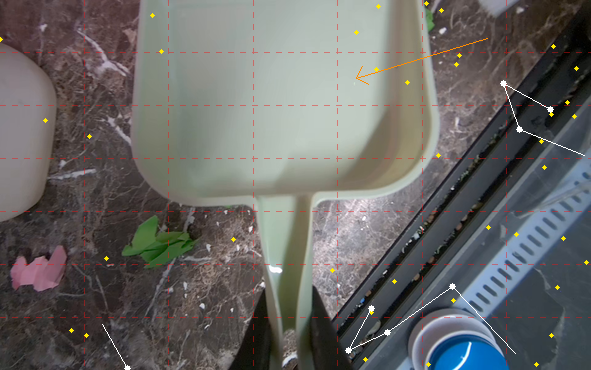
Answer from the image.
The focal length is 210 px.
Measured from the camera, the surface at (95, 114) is 23.8 centimeters away.
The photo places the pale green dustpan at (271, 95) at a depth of 10.6 centimeters.
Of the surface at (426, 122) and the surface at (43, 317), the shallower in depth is the surface at (426, 122).
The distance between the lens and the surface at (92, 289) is 25.9 centimeters.
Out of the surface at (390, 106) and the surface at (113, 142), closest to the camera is the surface at (390, 106).
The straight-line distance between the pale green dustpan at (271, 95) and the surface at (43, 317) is 40.5 centimeters.
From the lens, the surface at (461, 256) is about 22.5 centimeters away.
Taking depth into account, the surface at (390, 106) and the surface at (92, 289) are 37.3 centimeters apart.
